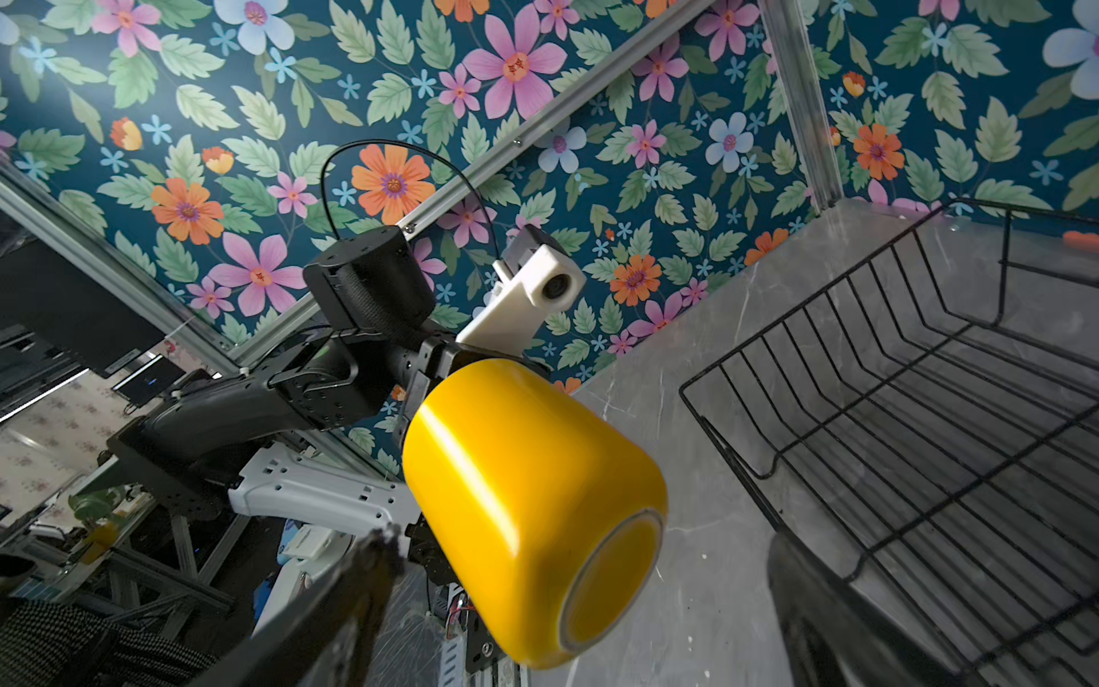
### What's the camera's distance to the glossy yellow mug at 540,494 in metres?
0.128m

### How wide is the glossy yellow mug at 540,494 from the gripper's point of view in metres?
0.083m

